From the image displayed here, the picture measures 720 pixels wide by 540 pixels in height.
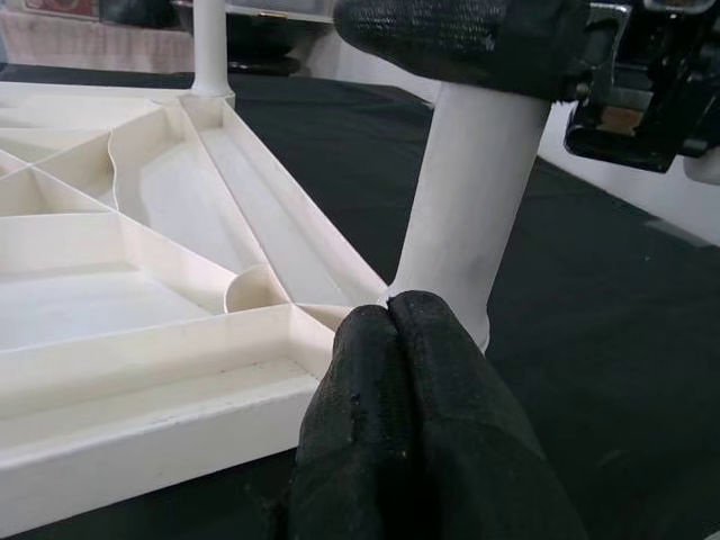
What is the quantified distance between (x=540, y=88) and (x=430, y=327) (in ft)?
0.243

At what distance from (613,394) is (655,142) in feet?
0.612

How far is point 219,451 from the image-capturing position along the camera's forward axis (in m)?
0.155

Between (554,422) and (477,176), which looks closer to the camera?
(477,176)

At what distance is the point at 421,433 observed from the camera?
61 millimetres

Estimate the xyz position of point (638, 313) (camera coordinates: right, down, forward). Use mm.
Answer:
(208, 35, 340)

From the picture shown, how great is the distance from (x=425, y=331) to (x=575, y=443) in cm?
19.3

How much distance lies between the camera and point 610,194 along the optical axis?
595 millimetres

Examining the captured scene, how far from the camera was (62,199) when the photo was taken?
0.253 meters

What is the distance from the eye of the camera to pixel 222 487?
0.164 m

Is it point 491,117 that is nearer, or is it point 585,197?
point 491,117

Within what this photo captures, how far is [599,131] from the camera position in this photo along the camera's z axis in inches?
4.82

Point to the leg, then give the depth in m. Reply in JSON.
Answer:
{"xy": [467, 215], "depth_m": 0.146}

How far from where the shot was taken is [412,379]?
6.8 centimetres

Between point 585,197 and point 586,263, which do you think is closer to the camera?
point 586,263

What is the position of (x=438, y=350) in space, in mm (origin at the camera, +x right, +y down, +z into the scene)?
(12, 13, 71)

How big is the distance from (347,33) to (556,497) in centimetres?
12.0

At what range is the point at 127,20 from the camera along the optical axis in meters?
1.165
